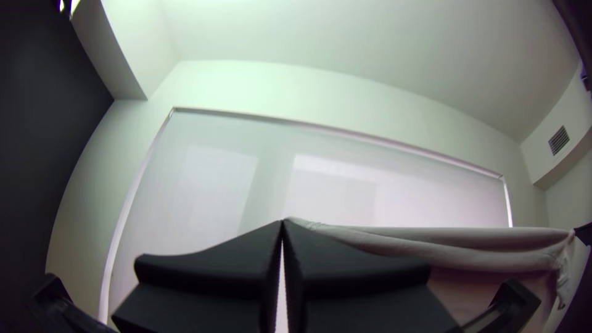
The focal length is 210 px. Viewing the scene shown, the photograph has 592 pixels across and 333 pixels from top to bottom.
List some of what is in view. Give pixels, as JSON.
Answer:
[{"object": "shirt", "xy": [494, 246]}]

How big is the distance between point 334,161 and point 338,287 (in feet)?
2.46

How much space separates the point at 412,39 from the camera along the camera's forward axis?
0.71 meters

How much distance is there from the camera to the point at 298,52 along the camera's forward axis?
0.97 meters

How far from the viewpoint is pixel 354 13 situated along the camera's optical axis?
715 millimetres

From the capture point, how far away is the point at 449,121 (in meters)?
0.86

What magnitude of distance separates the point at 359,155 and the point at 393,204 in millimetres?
229

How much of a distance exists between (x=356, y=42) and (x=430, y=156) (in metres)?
0.62

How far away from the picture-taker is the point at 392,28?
2.322 ft

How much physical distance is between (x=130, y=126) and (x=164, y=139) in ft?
0.98

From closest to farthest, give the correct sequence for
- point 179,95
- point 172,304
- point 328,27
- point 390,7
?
point 172,304, point 390,7, point 328,27, point 179,95

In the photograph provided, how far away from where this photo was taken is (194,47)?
104.5cm

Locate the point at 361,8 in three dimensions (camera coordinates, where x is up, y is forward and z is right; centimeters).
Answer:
(70.7, 68.2, 35.0)

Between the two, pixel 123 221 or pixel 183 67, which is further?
pixel 183 67

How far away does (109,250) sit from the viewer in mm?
603

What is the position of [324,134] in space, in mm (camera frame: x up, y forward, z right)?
(144, 820, 172)

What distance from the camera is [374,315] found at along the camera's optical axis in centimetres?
3.4

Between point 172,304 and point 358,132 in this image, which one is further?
point 358,132
